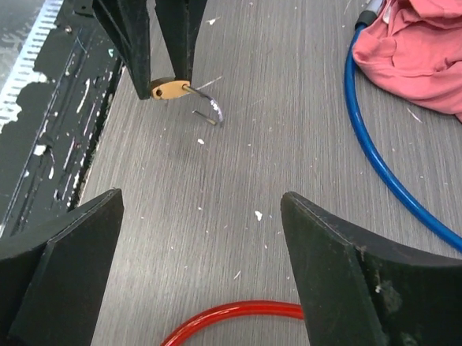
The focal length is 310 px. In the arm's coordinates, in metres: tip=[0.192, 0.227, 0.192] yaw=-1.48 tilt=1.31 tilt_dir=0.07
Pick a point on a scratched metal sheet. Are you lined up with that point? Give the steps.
Scratched metal sheet: pixel (196, 251)
Where the gripper would land if lowered straight down: (189, 252)
Offset right in the image ~ 0.007 m
Offset up in the image ~ 0.001 m
Image right, in the arm's axes = (cos(yaw), sin(yaw)) = (cos(-1.48), sin(-1.48)) = (0.091, -0.996)
Image up, in the arm's axes = (-sin(yaw), cos(yaw)) = (0.996, 0.091)
Move = offset right * image right + offset up * image up = 0.007 * (0.091, -0.996) + 0.001 * (0.996, 0.091) = (0.002, -0.007) m
Target = tip + move = (0.192, 0.227) + (0.002, -0.007) = (0.194, 0.220) m
Distance to move = sqrt(0.002**2 + (-0.007)**2) = 0.007 m
Lined up (within 0.02 m)? 0.007 < 0.02, so yes
